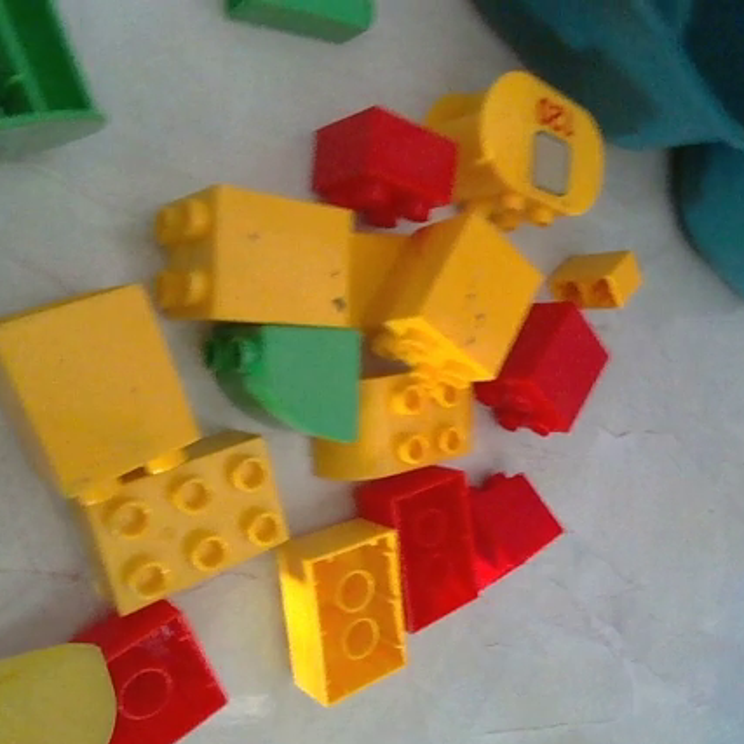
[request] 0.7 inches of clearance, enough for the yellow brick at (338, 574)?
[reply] No.
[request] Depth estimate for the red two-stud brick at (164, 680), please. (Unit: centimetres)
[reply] 17.1 centimetres.
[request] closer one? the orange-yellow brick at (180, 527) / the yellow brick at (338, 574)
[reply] The orange-yellow brick.
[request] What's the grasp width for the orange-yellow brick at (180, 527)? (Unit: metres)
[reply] 0.029 metres.
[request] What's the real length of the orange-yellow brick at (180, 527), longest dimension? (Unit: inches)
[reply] 1.8 inches.
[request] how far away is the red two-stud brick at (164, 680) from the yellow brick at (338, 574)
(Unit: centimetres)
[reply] 5.5 centimetres.
